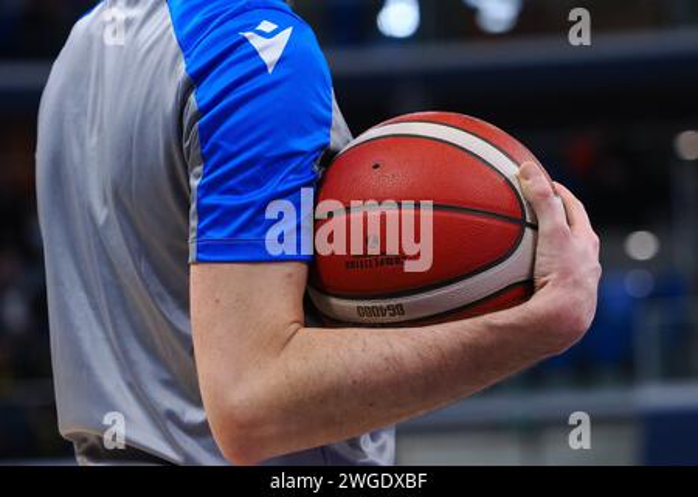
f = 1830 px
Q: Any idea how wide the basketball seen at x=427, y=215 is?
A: Around 0.8 feet.
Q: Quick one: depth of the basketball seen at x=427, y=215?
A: Around 5.5 feet.
